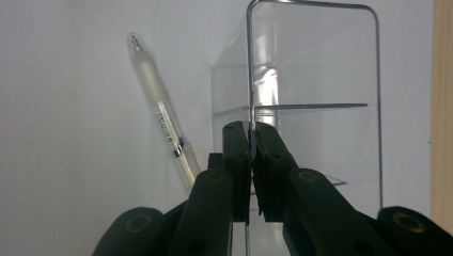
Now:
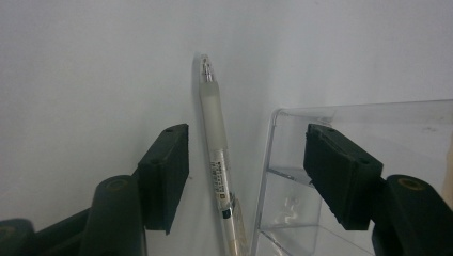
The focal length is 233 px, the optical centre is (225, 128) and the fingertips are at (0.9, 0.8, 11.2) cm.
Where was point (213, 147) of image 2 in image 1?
[154, 102]
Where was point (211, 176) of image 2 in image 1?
[158, 125]
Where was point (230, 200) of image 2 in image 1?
[177, 142]
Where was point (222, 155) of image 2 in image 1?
[163, 106]
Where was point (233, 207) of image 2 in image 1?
[182, 147]
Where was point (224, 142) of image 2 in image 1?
[164, 96]
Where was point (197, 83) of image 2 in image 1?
[132, 55]
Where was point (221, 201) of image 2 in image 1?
[170, 143]
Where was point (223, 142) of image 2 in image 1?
[162, 97]
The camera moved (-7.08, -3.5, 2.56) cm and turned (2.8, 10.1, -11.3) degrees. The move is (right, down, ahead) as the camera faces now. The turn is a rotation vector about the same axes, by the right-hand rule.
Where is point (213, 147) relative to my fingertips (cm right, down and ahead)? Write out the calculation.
In image 1: (154, 102)
Lens distortion: small
Corrected for the turn = (154, 102) rotated by (-2.8, -10.1, 11.3) degrees = (113, 94)
Disparity in x = 113 - 213 = -100 px
Pixels from centre = 113 - 225 = -112 px
Depth = (focal length * move right - pixels from centre * move ahead) / disparity = (233 * (-7.08) - (-112) * 2.56) / (-100) = (-1649.64 - (-286.72)) / (-100) = -1362.92 / (-100) = 13.6 cm
Right of the camera = (x - centre x) * depth / focal length = (213 - 225) * 13.6 / 233 = -0.7 cm
Down from the camera = (y - centre y) * depth / focal length = (147 - 128) * 13.6 / 233 = 1.1 cm
Offset = (right, down, depth) - fingertips = (-0.7, 1.1, 13.6) - (0.9, 0.8, 11.2) = (-1.6, 0.3, 2.4) cm
Is that point where the fingertips would close? no
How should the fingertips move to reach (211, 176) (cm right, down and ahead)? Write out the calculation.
In image 1: (158, 125)
Lens distortion: small
Corrected for the turn = (158, 125) rotated by (-2.8, -10.1, 11.3) degrees = (112, 118)
Disparity in x = 112 - 211 = -99 px
Pixels from centre = 112 - 225 = -113 px
Depth = (focal length * move right - pixels from centre * move ahead) / disparity = (233 * (-7.08) - (-113) * 2.56) / (-99) = (-1649.64 - (-289.28)) / (-99) = -1360.36 / (-99) = 13.7 cm
Right of the camera = (x - centre x) * depth / focal length = (211 - 225) * 13.7 / 233 = -0.8 cm
Down from the camera = (y - centre y) * depth / focal length = (176 - 128) * 13.7 / 233 = 2.8 cm
Offset = (right, down, depth) - fingertips = (-0.8, 2.8, 13.7) - (0.9, 0.8, 11.2) = (-1.7, 2.0, 2.5) cm
Is that point where the fingertips would close? no
